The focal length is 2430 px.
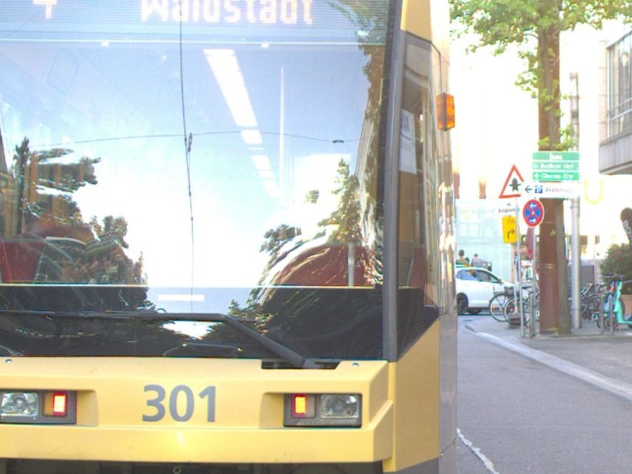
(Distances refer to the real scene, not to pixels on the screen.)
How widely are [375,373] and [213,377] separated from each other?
0.70 metres

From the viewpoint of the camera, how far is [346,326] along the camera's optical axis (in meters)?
10.2

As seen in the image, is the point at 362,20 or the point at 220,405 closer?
the point at 220,405

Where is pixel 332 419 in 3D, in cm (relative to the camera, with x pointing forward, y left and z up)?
(1007, -7, -75)

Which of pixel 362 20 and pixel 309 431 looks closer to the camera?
pixel 309 431

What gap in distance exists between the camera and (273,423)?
9950mm

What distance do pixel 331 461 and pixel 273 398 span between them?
13.7 inches

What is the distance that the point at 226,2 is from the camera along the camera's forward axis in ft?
35.3

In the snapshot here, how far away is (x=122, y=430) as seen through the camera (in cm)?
993

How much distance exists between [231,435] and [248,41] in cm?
183

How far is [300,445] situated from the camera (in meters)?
9.92

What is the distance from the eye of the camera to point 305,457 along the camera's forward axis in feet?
32.5

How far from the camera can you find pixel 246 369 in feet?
33.4

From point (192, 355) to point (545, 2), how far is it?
38.5m

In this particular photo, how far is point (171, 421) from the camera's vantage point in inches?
391

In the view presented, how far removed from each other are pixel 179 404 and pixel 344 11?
77.3 inches

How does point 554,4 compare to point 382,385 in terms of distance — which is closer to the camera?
point 382,385

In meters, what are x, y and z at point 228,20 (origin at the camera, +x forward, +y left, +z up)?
(10.72, 0.39, 0.95)

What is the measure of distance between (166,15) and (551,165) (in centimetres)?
3927

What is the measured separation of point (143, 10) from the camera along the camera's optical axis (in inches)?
422

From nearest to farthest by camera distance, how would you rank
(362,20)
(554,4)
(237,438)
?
(237,438) < (362,20) < (554,4)

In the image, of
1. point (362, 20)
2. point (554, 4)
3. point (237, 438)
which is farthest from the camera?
point (554, 4)

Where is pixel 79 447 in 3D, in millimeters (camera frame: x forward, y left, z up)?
(9947, 968, -855)
